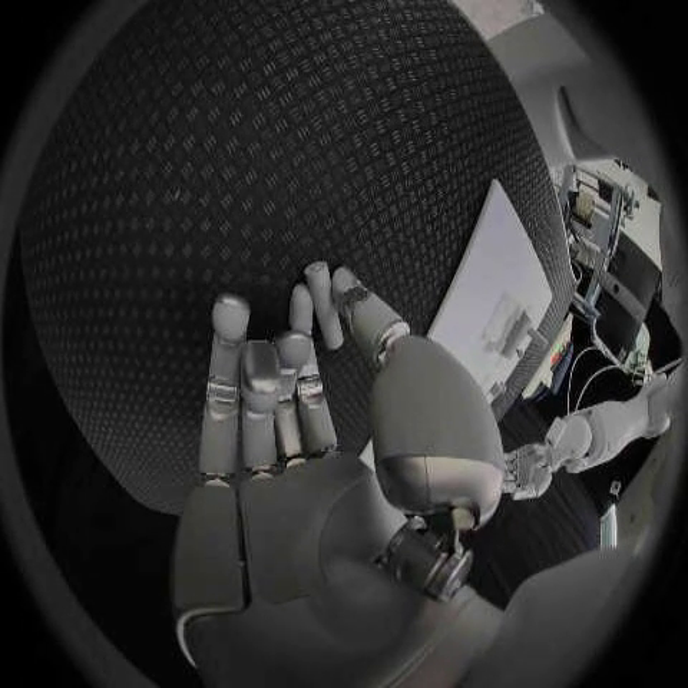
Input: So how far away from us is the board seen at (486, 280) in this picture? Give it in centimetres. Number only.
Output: 16.7
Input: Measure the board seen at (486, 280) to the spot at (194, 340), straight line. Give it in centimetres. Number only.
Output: 27.0
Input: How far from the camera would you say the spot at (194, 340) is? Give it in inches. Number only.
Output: 4.4
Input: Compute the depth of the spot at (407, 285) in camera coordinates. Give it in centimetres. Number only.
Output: 14.7
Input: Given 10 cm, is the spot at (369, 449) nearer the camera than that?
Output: no
